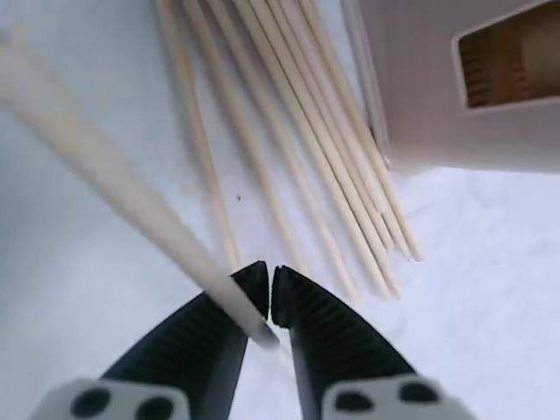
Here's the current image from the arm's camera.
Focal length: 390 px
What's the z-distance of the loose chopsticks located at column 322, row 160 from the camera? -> 6.7 in
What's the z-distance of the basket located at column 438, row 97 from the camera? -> 5.4 in
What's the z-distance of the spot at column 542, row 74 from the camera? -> 4.1 in
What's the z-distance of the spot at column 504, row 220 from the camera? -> 8.2 in
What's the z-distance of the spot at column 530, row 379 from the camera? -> 8.8 in
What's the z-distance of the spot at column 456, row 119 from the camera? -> 5.2 in
